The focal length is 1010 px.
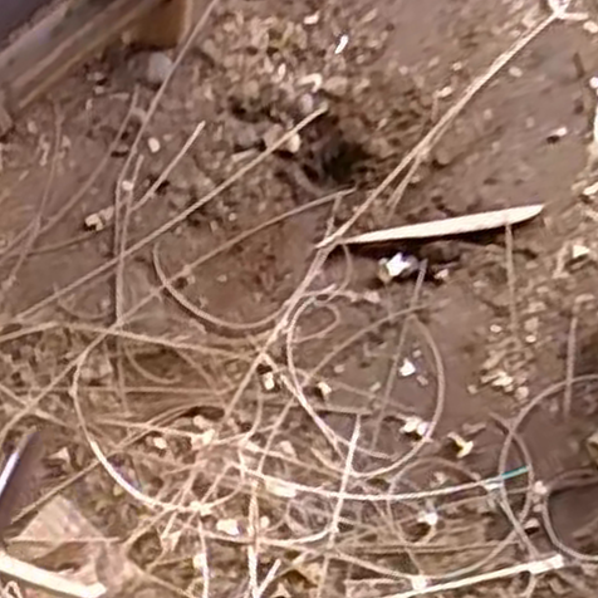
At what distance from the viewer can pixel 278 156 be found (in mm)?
1279

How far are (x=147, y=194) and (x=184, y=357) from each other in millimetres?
212

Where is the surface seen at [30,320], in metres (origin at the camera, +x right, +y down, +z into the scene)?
(-0.314, 0.025, 1.157)

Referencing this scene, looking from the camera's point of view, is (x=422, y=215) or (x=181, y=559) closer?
(x=181, y=559)

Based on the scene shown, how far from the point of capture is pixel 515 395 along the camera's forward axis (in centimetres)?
121.2

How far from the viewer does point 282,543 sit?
3.649 feet

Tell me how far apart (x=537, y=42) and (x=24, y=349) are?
768mm

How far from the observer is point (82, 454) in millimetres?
1111

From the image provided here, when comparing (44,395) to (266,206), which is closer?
(44,395)

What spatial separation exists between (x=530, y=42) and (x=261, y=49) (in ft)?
1.14

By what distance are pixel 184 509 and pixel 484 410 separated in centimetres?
37.0

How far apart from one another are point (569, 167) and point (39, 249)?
66.8 centimetres

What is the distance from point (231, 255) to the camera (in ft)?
4.04

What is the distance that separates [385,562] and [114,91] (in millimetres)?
665

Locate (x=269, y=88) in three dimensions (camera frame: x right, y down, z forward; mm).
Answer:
(-40, -264, 1308)

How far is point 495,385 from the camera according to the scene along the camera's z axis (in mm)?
1216

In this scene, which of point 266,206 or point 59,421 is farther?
point 266,206

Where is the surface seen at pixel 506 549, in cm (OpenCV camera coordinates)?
(23.4, 28.5, 115.6)

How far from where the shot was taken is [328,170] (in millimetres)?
1288

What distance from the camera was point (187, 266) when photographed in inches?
47.86

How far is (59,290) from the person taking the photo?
117.8 centimetres
